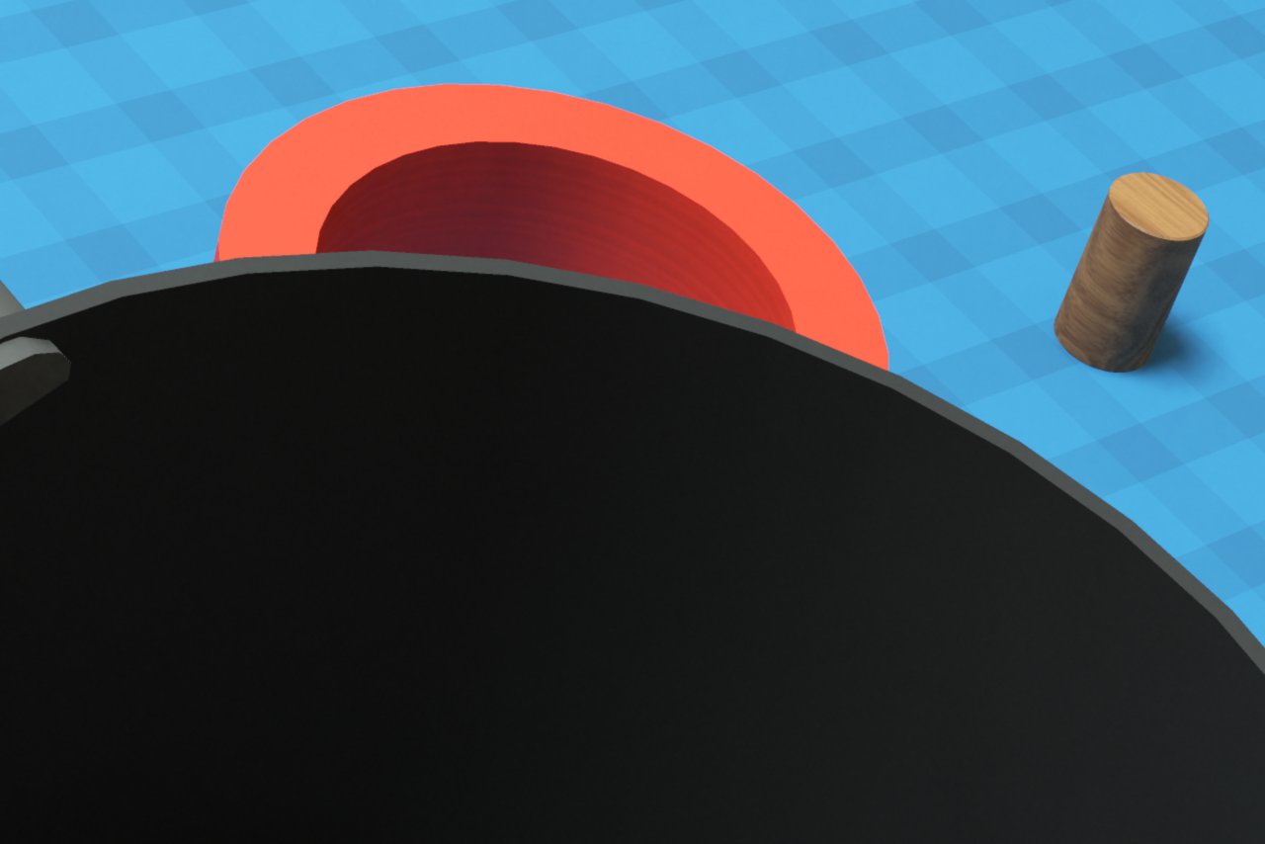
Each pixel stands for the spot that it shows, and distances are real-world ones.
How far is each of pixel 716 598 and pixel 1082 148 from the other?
0.827 ft

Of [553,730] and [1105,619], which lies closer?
[1105,619]

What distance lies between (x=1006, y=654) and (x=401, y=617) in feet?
0.272

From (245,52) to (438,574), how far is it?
0.207 meters

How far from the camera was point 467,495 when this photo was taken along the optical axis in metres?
0.500

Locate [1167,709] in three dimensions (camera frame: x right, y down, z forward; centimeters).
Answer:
(6.6, 3.6, 47.1)

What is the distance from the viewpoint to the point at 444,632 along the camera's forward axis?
1.691 ft

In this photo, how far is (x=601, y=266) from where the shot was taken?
626mm

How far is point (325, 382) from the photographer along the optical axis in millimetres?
482

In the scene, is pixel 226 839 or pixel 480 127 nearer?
pixel 226 839

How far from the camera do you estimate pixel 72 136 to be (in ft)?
2.169

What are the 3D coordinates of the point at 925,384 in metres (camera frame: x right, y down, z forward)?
(0.051, -0.007, 0.668)

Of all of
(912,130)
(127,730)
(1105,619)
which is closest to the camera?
(1105,619)

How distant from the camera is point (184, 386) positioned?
0.472 m

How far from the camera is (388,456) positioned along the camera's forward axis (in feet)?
1.617

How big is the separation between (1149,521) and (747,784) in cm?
15.6

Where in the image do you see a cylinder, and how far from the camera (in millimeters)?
(1131, 272), 669 millimeters

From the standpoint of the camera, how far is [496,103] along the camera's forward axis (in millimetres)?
617
